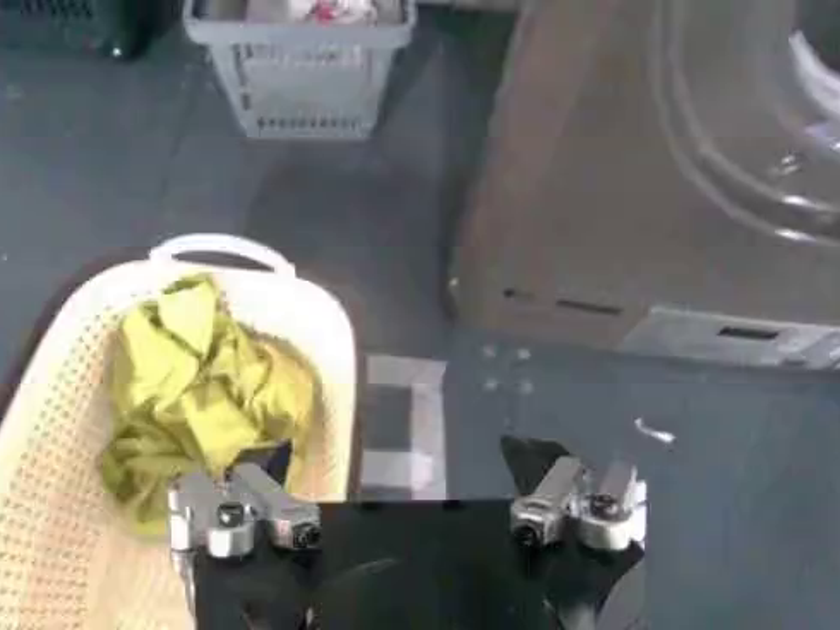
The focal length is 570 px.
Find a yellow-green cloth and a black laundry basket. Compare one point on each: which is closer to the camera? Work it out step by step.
Yellow-green cloth: at (215, 394), depth ≈ 55.2 cm
Black laundry basket: at (105, 26), depth ≈ 85.8 cm
Compare the depths: 55.2 < 85.8
Answer: yellow-green cloth
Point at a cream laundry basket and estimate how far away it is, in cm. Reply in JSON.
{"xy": [47, 567], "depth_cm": 48.1}
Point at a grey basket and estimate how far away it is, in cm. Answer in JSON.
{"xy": [302, 71], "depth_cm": 75.5}
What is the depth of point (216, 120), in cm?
89.3
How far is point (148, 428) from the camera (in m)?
0.56
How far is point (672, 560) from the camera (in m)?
0.62
